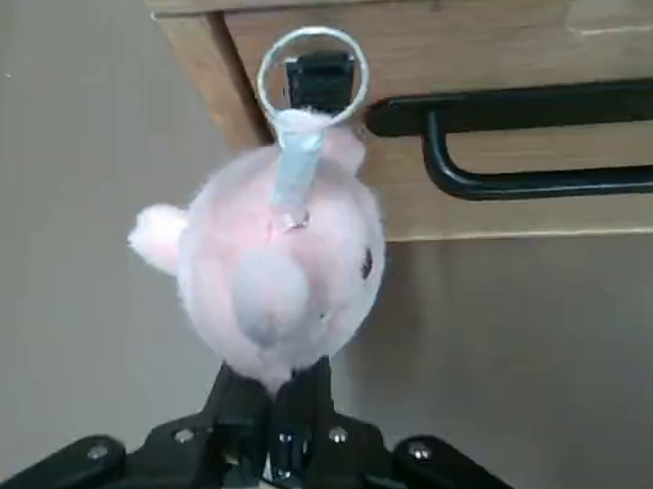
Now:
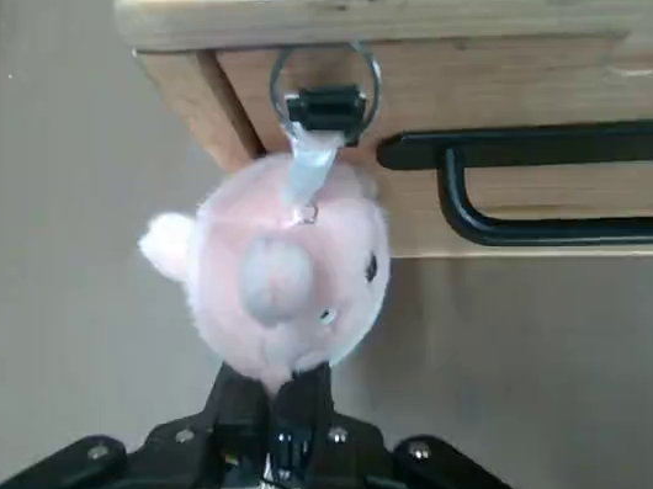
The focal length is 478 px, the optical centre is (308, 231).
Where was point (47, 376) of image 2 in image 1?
[50, 365]
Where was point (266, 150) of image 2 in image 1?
[265, 118]
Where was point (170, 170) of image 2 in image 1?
[167, 163]
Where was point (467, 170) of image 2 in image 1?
[449, 135]
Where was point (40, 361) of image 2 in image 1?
[42, 350]
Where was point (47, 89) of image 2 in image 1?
[44, 87]
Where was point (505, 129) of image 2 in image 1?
[482, 93]
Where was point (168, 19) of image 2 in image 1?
out of view
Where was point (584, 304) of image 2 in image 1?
[568, 281]
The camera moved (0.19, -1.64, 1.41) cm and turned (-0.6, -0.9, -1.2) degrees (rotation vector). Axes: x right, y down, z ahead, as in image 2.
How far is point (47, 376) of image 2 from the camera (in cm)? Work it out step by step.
Same point in image 1: (50, 365)
Lens distortion: small
Without the rotation = (50, 365) rotated by (0.6, 0.9, 1.2) degrees = (58, 353)
Disparity in y = 353 - 376 = -23 px
Pixels from centre = 353 - 231 = 122 px
Depth = (focal length * move down - pixels from centre * move ahead) / disparity = (478 * (-1.64) - 122 * 1.41) / (-23) = (-783.92 - 172.02) / (-23) = -955.94 / (-23) = 41.6 cm
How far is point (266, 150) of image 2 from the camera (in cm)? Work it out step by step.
Same point in image 1: (265, 118)
Lens distortion: small
Without the rotation = (265, 118) rotated by (0.6, 0.9, 1.2) degrees = (275, 112)
Disparity in y = 112 - 150 = -38 px
Pixels from centre = 112 - 231 = -119 px
Depth = (focal length * move down - pixels from centre * move ahead) / disparity = (478 * (-1.64) - (-119) * 1.41) / (-38) = (-783.92 - (-167.79)) / (-38) = -616.13 / (-38) = 16.2 cm
